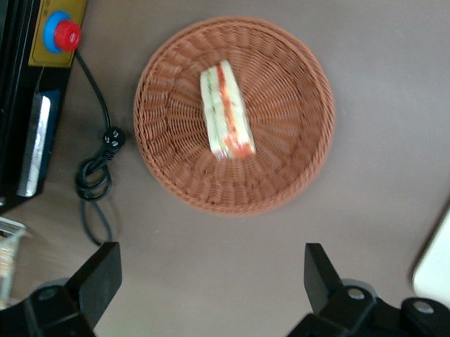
Q1. Let's figure out how wide the reddish-brown wicker basket is. Roughly is fine.
A1. Around 11 inches, I'd say.

Q2. How far away does the reddish-brown wicker basket sit from the point where this was shot? Roughly is fine.
A2. It's roughly 19 inches from the lens.

